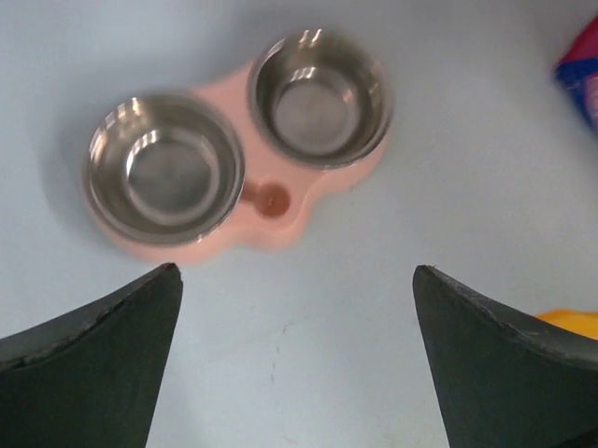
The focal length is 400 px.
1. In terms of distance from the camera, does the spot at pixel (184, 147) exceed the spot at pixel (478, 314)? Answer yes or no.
Yes
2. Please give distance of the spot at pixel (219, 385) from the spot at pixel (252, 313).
Around 73 mm
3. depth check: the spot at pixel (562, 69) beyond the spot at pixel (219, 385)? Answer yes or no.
Yes
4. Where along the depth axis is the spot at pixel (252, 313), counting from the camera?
Around 381 mm
